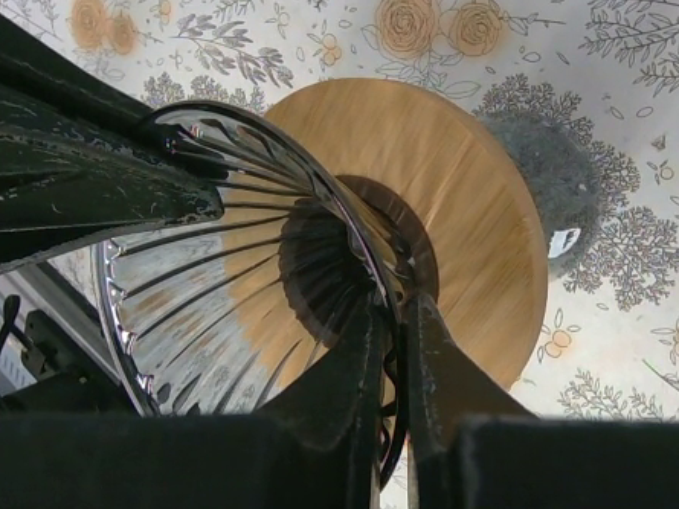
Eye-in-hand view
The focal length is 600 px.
> Can you see whether the point at x=501, y=290 or the point at x=356, y=17 is farther from the camera?
The point at x=356, y=17 lies farther out.
> how far the point at x=356, y=17 from the point at x=254, y=302
I need it in mm. Roughly is fine.
roughly 196 mm
> i need the depth for the point at x=84, y=406
I need it in mm. Roughly is fine.
The camera is 543 mm from the point at x=84, y=406.
> Estimate how far from the lens the point at x=254, y=302 is. I need it in mm. Roughly is fine.
Maybe 213 mm.
> Checking: how far is the point at x=431, y=230 from the point at x=365, y=227 (mm)? Roughly is fine.
roughly 31 mm
> Camera distance of the point at x=142, y=131 (mm)? Roughly is fine.
The point at x=142, y=131 sits about 155 mm away.
